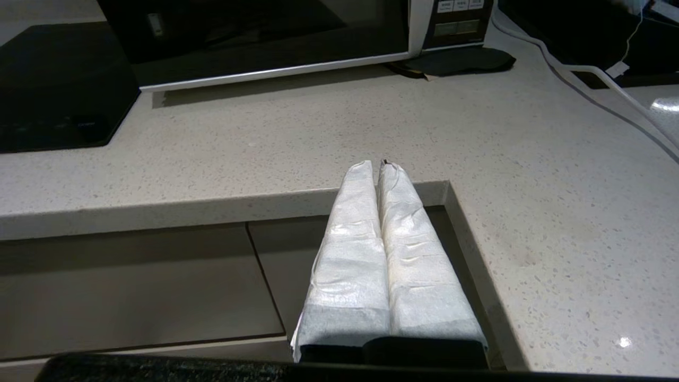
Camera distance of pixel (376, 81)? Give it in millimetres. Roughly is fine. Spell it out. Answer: four hundred ninety-nine millimetres
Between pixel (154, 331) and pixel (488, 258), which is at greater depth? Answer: pixel (154, 331)
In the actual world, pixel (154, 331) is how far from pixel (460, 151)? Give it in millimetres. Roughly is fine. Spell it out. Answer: five hundred sixty-one millimetres
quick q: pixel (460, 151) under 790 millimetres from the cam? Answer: yes
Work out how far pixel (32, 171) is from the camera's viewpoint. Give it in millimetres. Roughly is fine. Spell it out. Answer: three hundred eighty millimetres
